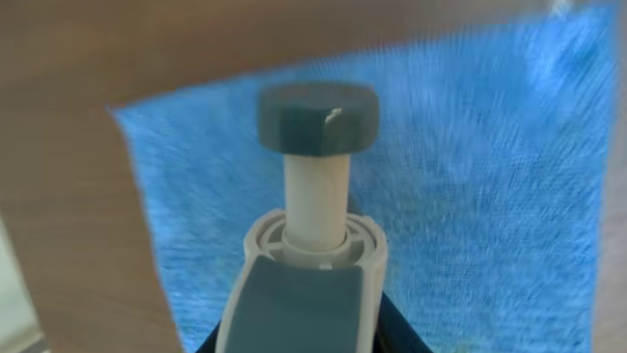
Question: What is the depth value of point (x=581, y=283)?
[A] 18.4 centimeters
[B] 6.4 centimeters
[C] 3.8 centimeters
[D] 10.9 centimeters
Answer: [A] 18.4 centimeters

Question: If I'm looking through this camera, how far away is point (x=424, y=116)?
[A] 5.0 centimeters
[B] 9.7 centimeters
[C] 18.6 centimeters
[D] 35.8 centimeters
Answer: [C] 18.6 centimeters

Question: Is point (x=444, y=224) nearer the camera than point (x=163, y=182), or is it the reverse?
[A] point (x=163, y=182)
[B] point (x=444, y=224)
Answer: [B] point (x=444, y=224)

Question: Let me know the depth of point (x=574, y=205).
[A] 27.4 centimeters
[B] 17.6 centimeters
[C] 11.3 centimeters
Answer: [B] 17.6 centimeters

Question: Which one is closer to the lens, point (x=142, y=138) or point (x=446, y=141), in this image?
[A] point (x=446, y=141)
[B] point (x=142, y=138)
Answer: [A] point (x=446, y=141)

